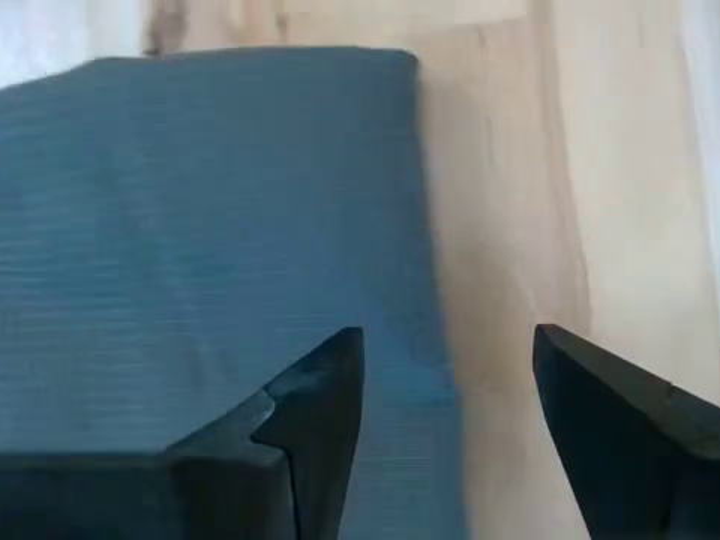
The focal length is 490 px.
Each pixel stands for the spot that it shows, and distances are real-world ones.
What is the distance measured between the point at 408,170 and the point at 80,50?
13.0 centimetres

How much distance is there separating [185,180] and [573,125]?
0.126 metres

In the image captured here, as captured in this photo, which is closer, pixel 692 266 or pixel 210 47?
pixel 692 266

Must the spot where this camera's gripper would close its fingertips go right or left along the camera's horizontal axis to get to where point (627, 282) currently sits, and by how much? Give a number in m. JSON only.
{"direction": "right", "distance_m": 0.060}

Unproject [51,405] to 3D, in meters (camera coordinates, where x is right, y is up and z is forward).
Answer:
(-0.106, -0.047, 0.177)

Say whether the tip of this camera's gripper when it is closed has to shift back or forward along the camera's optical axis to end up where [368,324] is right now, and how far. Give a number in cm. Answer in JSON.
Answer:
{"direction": "forward", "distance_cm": 4.7}

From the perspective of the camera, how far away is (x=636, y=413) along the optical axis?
0.210 feet

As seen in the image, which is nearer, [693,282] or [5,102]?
[693,282]

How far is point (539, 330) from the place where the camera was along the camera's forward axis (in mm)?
101

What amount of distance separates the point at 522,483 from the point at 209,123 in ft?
0.498

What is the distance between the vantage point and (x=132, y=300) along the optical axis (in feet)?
0.561

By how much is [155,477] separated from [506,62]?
0.152 m

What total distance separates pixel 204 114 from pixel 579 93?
0.392 feet

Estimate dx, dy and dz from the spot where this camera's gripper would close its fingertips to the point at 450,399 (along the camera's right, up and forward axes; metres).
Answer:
(0.007, -0.022, 0.042)

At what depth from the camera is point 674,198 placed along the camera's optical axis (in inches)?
5.41

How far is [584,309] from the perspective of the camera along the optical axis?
14.3 centimetres

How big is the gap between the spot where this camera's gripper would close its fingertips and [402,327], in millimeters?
46

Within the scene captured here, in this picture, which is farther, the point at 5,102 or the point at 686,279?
the point at 5,102

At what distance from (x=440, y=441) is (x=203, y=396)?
0.261 feet

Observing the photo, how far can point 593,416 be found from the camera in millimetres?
76

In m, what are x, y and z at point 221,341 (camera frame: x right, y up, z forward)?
(-0.045, -0.024, 0.166)

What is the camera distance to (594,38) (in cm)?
14.4

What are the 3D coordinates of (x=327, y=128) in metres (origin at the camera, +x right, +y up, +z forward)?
(-0.010, 0.045, 0.155)

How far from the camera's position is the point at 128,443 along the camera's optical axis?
0.171 m

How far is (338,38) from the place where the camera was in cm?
16.3
